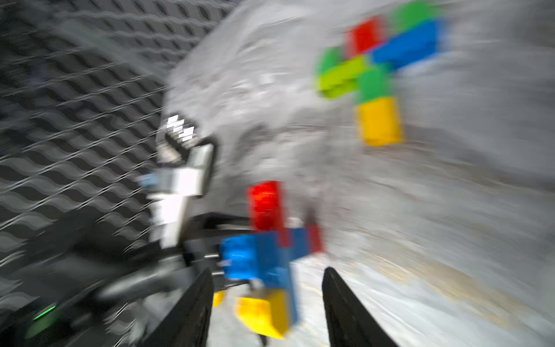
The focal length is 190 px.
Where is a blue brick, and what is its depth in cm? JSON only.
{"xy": [299, 234], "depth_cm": 22.6}
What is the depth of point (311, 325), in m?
0.253
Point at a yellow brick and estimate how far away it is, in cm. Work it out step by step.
Pixel: (261, 310)
Endpoints: (236, 313), (286, 313)
Size in pixels = 286 - 236 = 50 px
True size: about 4.5 cm
Depth = focal length * true size / size in pixels = 190 * 4.5 / 50 = 17.1 cm
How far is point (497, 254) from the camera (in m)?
0.163
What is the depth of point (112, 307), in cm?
22.3
